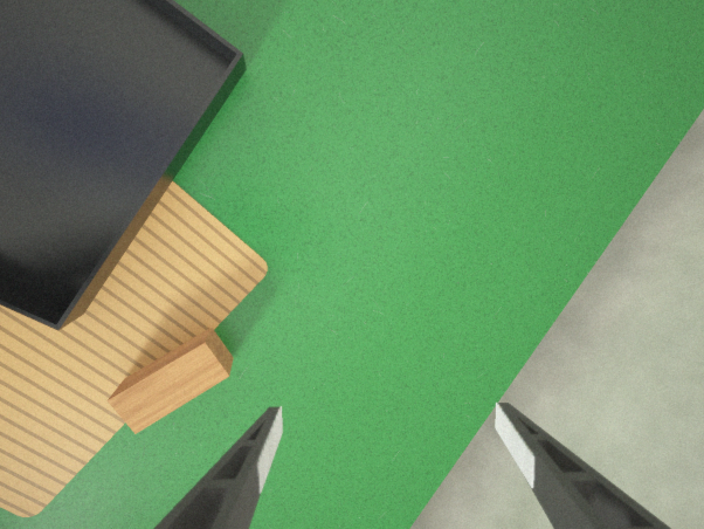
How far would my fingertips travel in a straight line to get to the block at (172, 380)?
About 0.181m
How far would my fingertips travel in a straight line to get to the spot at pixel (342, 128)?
About 0.218m
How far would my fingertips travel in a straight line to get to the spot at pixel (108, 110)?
About 0.264m
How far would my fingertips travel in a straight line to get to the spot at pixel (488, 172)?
About 0.246m
